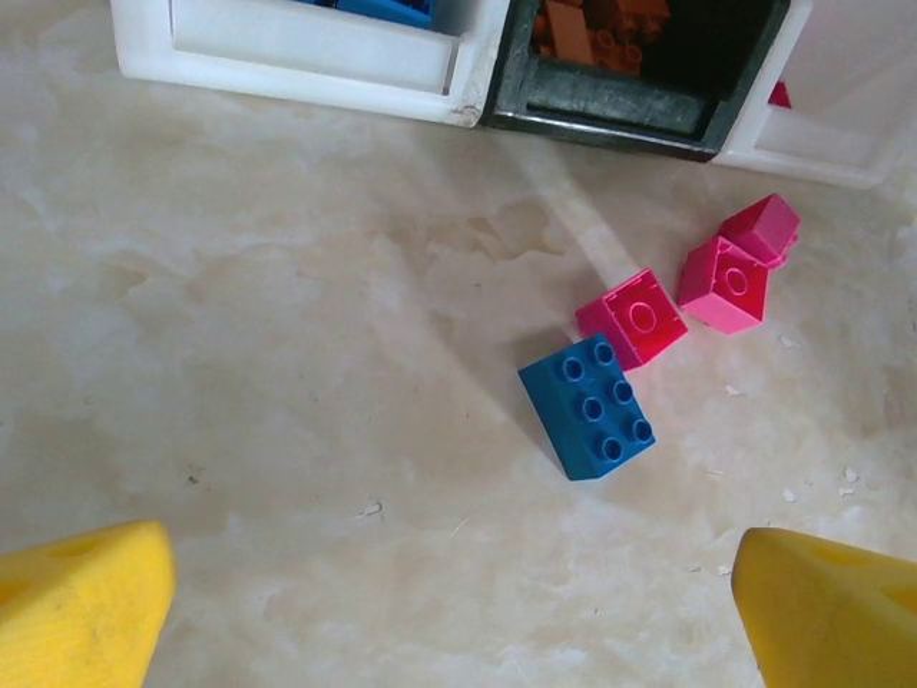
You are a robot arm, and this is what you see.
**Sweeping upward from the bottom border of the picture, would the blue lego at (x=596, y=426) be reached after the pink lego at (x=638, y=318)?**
no

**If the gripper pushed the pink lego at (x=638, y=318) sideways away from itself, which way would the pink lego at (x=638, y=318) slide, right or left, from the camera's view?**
right

